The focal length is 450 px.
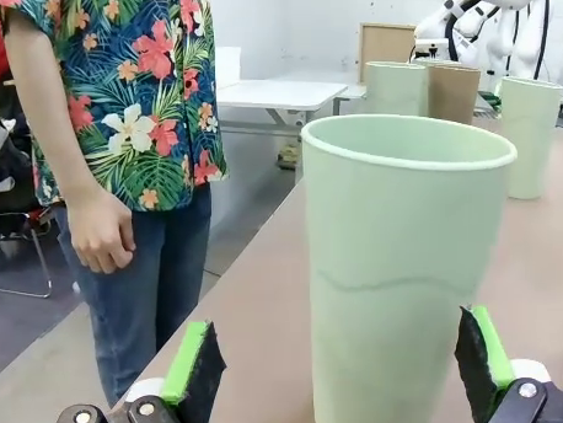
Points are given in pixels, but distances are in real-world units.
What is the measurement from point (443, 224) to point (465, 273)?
0.093 feet

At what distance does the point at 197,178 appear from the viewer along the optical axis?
29.56 inches

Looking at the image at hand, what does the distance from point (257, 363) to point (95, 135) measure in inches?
17.67

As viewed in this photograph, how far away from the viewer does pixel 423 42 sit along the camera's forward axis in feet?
3.095

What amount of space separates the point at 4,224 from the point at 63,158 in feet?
5.704

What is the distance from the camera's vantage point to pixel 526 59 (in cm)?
184.1

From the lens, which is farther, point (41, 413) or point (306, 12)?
point (306, 12)

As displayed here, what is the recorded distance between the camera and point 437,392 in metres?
0.199

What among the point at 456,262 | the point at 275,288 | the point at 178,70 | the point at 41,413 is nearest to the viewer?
the point at 456,262

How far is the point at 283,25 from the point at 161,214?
311.7cm

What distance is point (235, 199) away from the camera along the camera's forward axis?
2761 millimetres

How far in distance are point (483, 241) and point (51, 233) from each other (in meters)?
2.627

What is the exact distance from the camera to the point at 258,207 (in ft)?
9.677

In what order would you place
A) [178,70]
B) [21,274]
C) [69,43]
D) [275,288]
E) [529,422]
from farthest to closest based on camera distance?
1. [21,274]
2. [178,70]
3. [69,43]
4. [275,288]
5. [529,422]

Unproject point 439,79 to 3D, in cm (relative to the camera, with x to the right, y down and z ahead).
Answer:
(24.5, -20.4, 64.2)

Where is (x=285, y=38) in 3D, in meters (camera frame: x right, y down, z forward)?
(0.031, -1.441, 3.536)

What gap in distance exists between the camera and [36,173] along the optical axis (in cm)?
66.3

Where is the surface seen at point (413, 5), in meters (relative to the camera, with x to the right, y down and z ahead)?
(1.095, -1.706, 3.319)

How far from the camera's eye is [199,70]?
716mm

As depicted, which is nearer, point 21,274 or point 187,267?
point 187,267

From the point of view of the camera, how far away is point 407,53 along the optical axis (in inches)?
88.88

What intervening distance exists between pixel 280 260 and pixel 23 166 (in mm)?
2126
